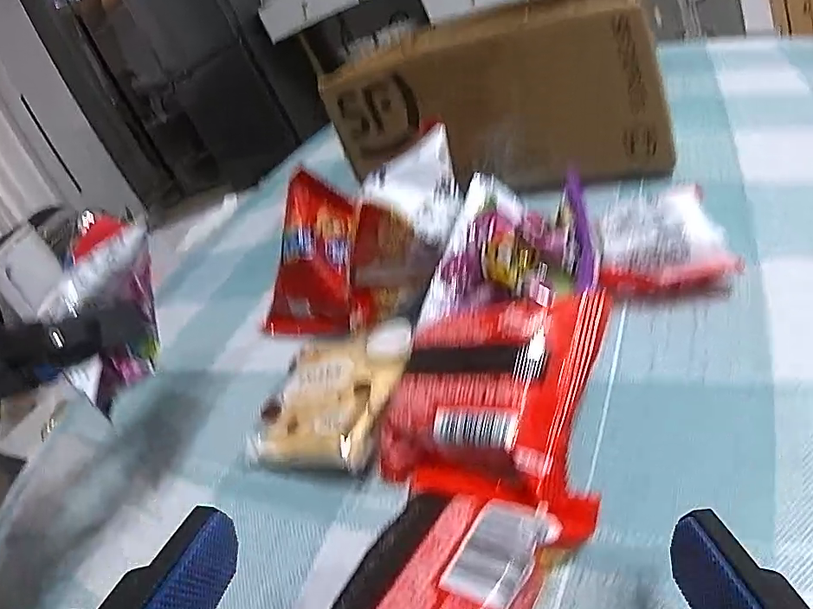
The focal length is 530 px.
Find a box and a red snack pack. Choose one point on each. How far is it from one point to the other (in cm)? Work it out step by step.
Box: pixel (537, 90), depth ≈ 27.9 cm
Red snack pack: pixel (493, 382), depth ≈ 17.1 cm
Gap in the image plane ≈ 17.1 cm
Depth gap = 27.9 − 17.1 = 10.8 cm
Total distance = √(gap in the image plane² + depth gap²) = √(17.1² + 10.8²) = 20.2 cm
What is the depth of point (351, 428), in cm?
20.8
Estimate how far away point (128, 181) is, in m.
2.76
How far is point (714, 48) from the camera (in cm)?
47.0
